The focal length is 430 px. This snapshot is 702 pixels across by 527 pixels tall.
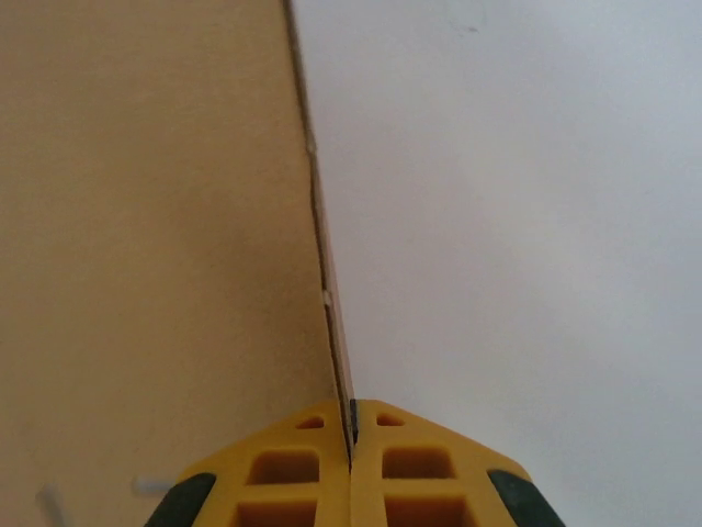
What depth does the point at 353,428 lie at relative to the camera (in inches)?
3.05

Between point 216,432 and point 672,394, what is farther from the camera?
point 672,394

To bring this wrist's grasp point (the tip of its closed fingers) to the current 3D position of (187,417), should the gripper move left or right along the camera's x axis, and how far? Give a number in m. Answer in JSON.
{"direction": "left", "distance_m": 0.057}

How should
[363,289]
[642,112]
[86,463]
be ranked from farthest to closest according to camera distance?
[642,112] → [363,289] → [86,463]

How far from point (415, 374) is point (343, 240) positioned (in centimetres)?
6.3

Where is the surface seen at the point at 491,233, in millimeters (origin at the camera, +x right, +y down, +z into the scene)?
(61, -13, 190)

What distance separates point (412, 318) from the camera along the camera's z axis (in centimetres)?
18.0

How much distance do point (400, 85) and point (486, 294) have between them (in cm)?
10.1

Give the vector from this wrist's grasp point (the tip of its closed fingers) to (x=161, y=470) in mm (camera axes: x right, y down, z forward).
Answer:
(-64, 33, 47)

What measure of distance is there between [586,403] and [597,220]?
8.2 centimetres

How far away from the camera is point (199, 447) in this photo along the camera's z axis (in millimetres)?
144

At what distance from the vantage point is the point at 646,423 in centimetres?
18.6

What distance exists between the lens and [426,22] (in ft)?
0.657

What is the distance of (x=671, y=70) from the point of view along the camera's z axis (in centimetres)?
21.4

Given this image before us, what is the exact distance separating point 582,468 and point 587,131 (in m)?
0.152

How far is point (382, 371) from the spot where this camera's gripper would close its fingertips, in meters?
0.083

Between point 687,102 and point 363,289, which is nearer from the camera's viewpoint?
point 363,289

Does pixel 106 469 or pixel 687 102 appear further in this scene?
pixel 687 102

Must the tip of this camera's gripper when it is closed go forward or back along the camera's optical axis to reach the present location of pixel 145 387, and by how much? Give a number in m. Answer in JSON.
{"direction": "forward", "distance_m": 0.049}

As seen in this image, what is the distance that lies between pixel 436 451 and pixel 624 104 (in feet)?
0.693

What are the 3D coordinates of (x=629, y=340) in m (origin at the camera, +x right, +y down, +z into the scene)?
(0.124, 0.035, 0.190)

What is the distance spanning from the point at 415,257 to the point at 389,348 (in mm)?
40

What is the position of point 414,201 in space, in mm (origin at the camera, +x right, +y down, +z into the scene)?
(27, -27, 187)

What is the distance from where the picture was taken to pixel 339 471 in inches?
2.52

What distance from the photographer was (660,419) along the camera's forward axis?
7.36 inches

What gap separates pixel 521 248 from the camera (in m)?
0.190

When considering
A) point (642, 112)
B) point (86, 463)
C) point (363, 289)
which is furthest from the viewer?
point (642, 112)
